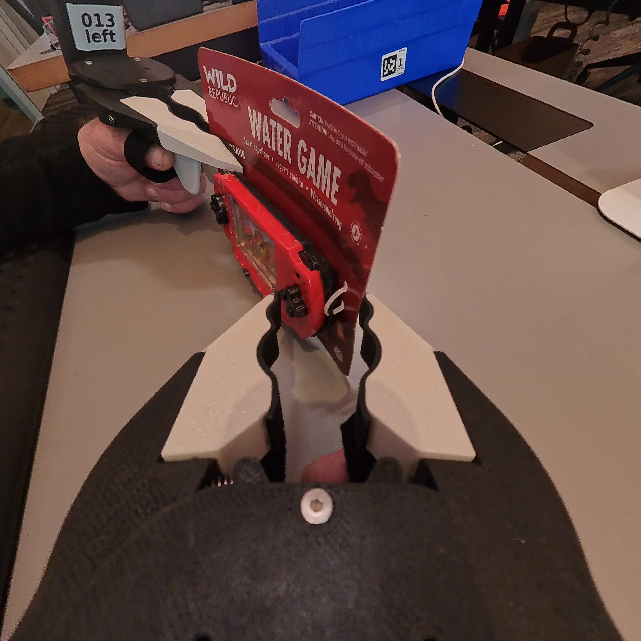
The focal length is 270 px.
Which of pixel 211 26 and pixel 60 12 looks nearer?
pixel 60 12

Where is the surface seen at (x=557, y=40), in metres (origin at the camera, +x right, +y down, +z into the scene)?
(1.427, -1.688, 1.620)

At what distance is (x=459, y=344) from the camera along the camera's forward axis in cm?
19.6

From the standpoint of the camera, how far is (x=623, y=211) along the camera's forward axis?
9.21 inches

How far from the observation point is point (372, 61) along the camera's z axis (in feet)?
1.27

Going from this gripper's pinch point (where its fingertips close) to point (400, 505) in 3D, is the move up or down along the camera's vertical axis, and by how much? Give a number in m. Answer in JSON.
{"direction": "down", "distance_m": 0.049}

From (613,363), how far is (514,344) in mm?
56

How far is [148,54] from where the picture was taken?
0.49m

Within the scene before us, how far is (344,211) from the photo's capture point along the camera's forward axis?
0.383ft

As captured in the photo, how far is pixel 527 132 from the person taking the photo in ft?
1.06

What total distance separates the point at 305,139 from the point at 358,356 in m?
0.14

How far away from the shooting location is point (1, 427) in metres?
0.19

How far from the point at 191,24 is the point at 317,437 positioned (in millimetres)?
718

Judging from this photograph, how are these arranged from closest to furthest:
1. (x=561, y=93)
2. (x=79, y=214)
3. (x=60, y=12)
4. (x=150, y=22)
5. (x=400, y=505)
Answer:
(x=400, y=505)
(x=60, y=12)
(x=79, y=214)
(x=561, y=93)
(x=150, y=22)

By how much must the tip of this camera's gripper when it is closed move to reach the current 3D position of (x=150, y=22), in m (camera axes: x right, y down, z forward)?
(-0.301, -0.510, 0.321)

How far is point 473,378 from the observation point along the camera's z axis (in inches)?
7.16

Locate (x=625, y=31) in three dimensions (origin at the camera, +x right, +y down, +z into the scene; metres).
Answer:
(2.482, -2.354, 2.191)

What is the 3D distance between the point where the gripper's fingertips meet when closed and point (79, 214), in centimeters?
32.3

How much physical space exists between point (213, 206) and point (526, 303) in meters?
0.25

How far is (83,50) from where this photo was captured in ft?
0.71

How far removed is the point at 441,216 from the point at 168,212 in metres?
0.32

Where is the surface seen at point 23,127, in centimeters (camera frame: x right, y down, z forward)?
(-313.0, -203.6, 283.5)

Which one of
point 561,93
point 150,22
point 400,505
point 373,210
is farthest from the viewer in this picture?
point 150,22

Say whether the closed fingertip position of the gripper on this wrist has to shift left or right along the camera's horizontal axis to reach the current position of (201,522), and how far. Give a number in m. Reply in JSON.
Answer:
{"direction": "left", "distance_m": 0.021}

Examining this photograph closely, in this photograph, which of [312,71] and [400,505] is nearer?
[400,505]

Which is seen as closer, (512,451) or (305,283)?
(512,451)

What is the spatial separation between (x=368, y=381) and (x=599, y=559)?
161 mm
